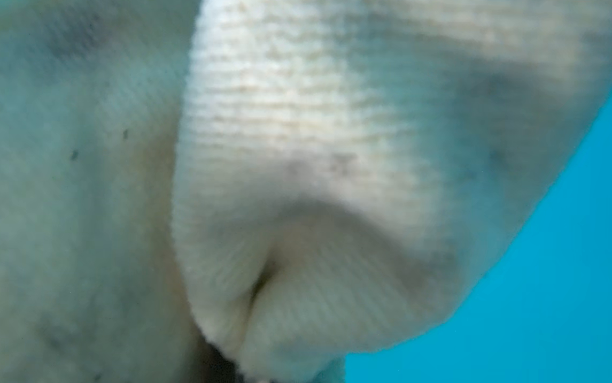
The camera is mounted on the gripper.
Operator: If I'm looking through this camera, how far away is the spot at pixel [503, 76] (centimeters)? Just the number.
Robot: 6.3
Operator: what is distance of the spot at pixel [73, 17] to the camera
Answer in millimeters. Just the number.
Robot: 62
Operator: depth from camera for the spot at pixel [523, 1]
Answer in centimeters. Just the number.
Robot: 5.7
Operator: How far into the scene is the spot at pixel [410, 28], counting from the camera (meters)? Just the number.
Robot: 0.058
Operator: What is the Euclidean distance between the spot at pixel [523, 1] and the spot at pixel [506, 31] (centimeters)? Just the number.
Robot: 0.4
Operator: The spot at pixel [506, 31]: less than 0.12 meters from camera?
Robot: yes
